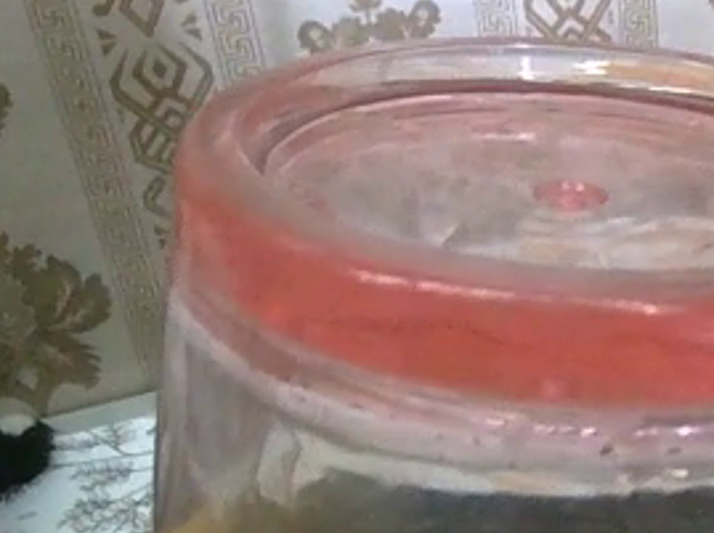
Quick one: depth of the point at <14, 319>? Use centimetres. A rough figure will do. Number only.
38

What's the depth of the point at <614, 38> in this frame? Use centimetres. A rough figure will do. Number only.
36

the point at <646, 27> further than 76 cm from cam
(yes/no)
No

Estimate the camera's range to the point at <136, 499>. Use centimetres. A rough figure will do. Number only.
32

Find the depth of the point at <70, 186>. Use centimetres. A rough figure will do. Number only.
36

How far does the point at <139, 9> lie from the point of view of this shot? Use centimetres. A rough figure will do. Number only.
34

